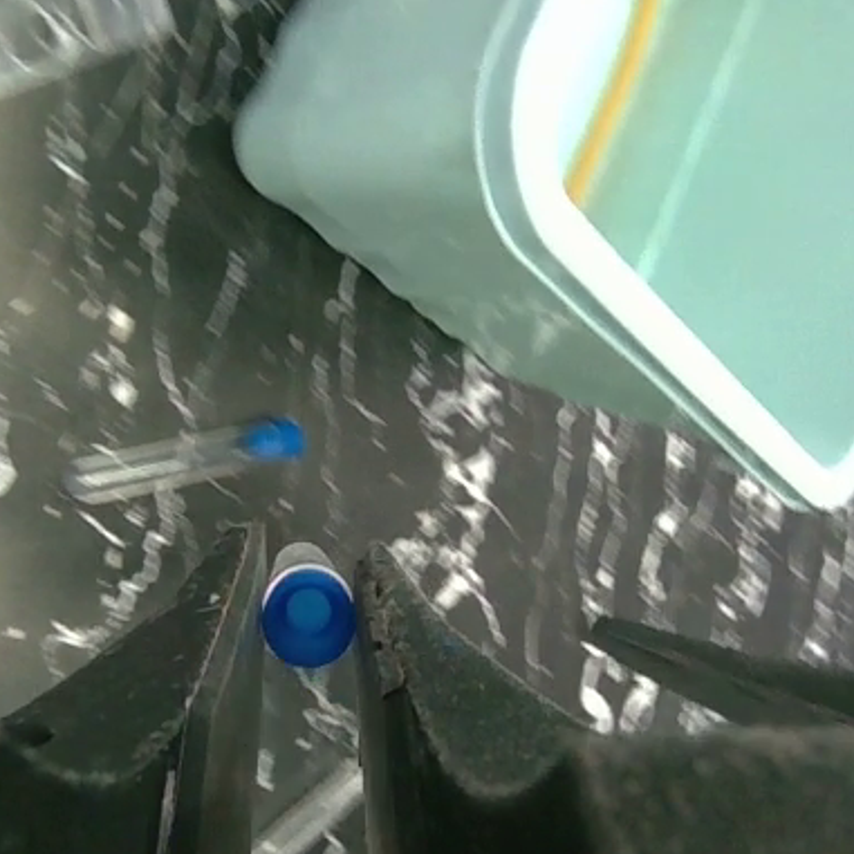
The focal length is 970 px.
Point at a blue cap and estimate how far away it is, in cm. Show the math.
Position in the image: (308, 617)
Edges: (308, 568), (308, 666)
Apparent span = 666 - 568 = 98 px
Real span: about 1.3 cm
Depth = focal length * real span / apparent span = 970 * 1.3 / 98 = 12.9 cm
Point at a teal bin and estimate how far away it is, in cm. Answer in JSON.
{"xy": [711, 296], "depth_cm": 37.2}
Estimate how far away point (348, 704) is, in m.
0.397
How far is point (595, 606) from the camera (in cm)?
49.6
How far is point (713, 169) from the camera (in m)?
0.395
